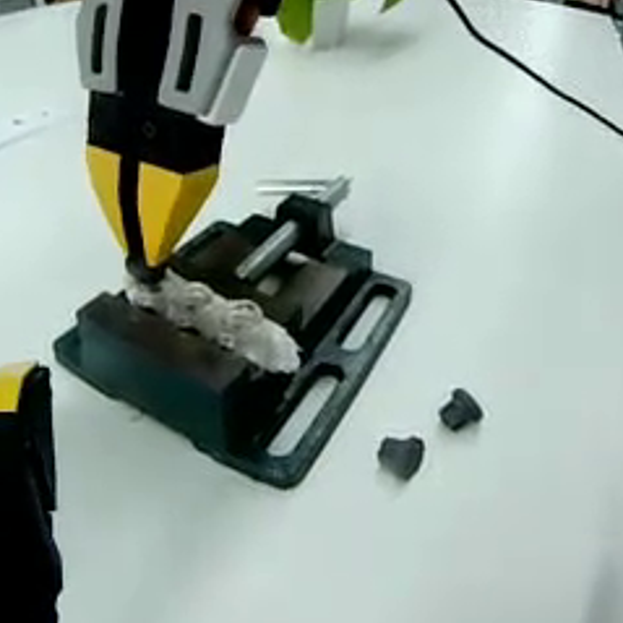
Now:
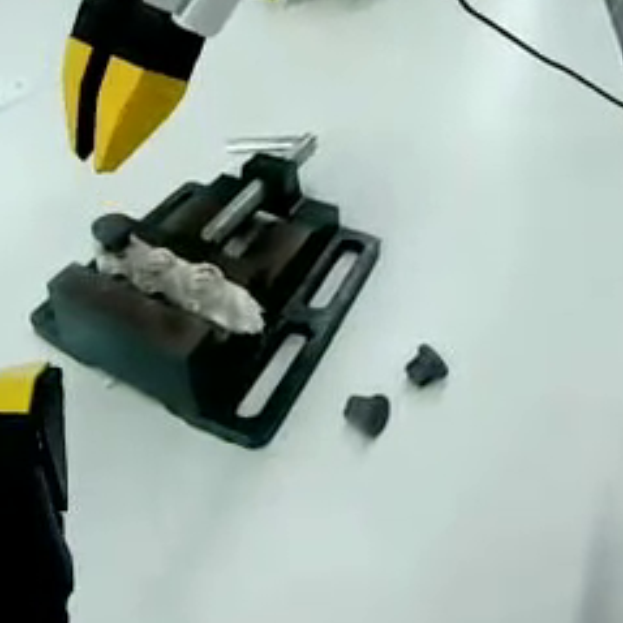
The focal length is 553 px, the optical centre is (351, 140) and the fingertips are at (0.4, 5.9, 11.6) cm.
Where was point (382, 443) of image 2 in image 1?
[415, 485]
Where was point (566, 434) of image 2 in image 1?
[594, 475]
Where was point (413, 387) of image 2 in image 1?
[446, 430]
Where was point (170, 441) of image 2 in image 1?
[197, 477]
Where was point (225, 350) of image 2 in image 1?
[258, 388]
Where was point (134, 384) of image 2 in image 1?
[160, 418]
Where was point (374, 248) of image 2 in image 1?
[405, 293]
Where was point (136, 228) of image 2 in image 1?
[172, 261]
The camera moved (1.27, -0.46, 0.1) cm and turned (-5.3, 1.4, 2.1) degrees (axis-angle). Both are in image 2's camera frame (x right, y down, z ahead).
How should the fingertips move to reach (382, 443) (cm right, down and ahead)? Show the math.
In image 1: (415, 485)
Lens distortion: too large to triangulate
Estimated depth ≈ 20.3 cm
Right of the camera ≈ 1.3 cm
Down from the camera ≈ 12.5 cm
Offset = (right, down, depth) - fingertips = (1.3, 12.5, 20.3) - (0.4, 5.9, 11.6) = (0.9, 6.6, 8.7) cm
Would the fingertips close on that exact spot? no
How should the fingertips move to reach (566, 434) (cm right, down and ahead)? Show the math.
In image 1: (594, 475)
Lens distortion: too large to triangulate
Estimated depth ≈ 20.6 cm
Right of the camera ≈ 9.5 cm
Down from the camera ≈ 13.0 cm
Offset = (right, down, depth) - fingertips = (9.5, 13.0, 20.6) - (0.4, 5.9, 11.6) = (9.1, 7.1, 9.0) cm
Would the fingertips close on that exact spot? no
